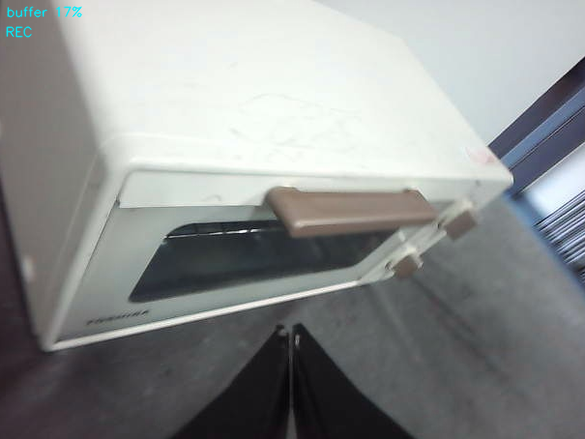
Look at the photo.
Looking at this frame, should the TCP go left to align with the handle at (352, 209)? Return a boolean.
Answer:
False
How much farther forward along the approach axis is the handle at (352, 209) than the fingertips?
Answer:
13.4 cm
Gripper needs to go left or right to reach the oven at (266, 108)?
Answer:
Left
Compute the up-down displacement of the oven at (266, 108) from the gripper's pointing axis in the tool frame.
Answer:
5.1 cm up
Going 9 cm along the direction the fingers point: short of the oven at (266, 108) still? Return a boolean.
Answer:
True
